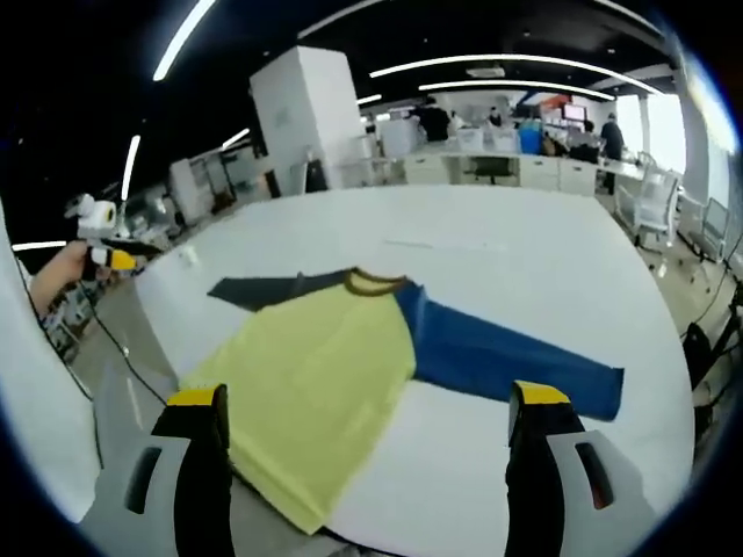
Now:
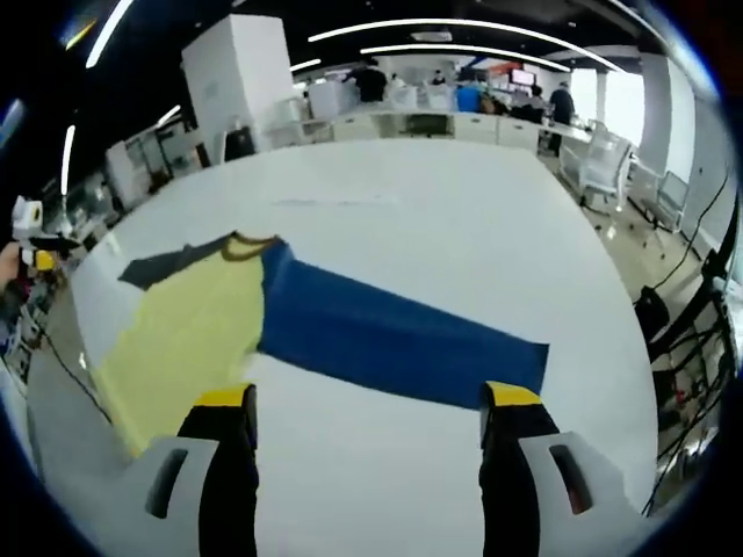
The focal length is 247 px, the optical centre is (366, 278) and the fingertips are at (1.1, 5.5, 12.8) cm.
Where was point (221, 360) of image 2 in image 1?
[375, 385]
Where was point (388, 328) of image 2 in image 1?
[516, 358]
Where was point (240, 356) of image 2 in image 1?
[400, 383]
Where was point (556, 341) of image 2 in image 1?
[628, 366]
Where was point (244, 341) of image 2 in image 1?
[399, 370]
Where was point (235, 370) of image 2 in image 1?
[393, 394]
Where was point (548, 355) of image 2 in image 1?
[623, 377]
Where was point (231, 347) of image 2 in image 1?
[386, 374]
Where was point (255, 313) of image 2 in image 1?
[405, 346]
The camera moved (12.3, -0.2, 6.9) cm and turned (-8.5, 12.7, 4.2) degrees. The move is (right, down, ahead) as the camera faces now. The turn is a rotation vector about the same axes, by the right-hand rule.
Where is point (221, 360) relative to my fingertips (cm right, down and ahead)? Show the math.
Same point in image 1: (375, 385)
Lens distortion: too large to triangulate
Depth by eye ~ 24.1 cm
Right of the camera ~ -17.0 cm
Down from the camera ~ 9.5 cm
Offset = (right, down, depth) - fingertips = (-17.0, 9.5, 24.1) - (1.1, 5.5, 12.8) = (-18.1, 4.0, 11.3) cm
Would closing now pinch that exact spot? no
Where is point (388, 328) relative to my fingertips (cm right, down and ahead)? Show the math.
Same point in image 1: (516, 358)
Lens distortion: too large to triangulate
Depth by eye ~ 26.1 cm
Right of the camera = (x - centre x) * depth / focal length = (388 - 366) * 26.1 / 247 = 2.3 cm
Down from the camera = (y - centre y) * depth / focal length = (328 - 278) * 26.1 / 247 = 5.3 cm
Offset = (right, down, depth) - fingertips = (2.3, 5.3, 26.1) - (1.1, 5.5, 12.8) = (1.2, -0.2, 13.3) cm
Would closing now pinch that exact spot? no
